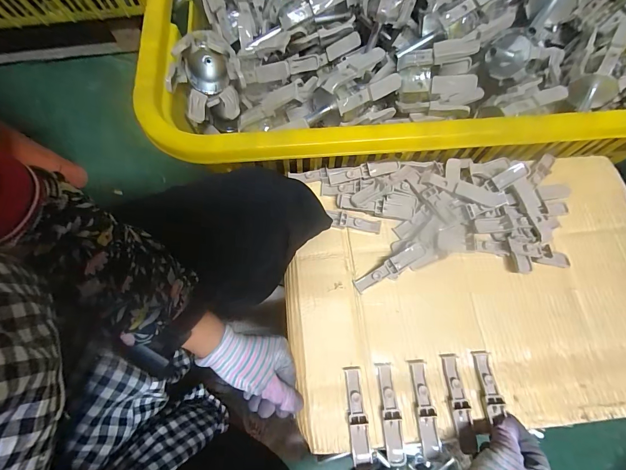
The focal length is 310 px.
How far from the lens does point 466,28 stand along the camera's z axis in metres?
0.436

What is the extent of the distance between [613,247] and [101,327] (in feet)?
2.111

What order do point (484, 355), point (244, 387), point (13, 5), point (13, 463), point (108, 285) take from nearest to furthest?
point (13, 463) < point (108, 285) < point (244, 387) < point (484, 355) < point (13, 5)

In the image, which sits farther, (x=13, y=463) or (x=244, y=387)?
(x=244, y=387)

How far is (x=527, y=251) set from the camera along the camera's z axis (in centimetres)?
40.2

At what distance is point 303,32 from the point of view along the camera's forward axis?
427 mm

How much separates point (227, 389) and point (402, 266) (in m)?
0.403

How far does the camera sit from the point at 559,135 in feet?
1.205

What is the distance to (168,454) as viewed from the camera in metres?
0.329

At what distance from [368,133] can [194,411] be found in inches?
16.07

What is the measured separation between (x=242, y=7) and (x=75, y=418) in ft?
1.844

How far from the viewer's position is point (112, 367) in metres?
0.299

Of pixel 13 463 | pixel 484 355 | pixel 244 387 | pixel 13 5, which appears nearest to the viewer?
pixel 13 463

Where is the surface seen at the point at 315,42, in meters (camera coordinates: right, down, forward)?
(0.004, -0.293, 0.472)

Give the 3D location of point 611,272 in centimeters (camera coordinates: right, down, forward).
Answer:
(40.6, 5.1, 42.2)

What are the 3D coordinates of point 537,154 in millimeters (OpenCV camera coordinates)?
(342, -122, 471)

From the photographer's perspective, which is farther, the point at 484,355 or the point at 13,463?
the point at 484,355

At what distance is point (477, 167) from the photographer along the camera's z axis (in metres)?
0.421

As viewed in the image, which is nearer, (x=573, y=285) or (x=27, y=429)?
(x=27, y=429)

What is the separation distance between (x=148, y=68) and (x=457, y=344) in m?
0.510

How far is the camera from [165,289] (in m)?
0.320

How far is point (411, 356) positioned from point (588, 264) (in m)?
0.282

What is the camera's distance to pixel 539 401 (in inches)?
14.29
